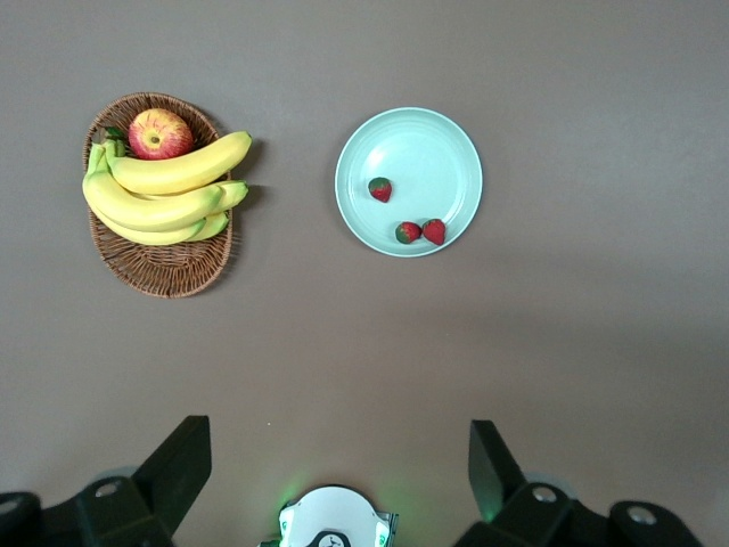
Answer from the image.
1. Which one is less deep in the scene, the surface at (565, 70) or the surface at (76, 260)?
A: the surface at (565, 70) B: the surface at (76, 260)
A: the surface at (565, 70)
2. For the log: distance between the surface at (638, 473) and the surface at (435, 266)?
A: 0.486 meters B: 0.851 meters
A: 0.486 meters
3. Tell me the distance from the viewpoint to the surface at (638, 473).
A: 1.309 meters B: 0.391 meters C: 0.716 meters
C: 0.716 meters
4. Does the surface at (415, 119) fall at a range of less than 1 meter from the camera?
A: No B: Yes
B: Yes
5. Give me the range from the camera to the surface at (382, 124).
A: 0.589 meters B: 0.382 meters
A: 0.589 meters
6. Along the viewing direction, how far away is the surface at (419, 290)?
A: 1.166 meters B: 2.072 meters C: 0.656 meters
C: 0.656 meters
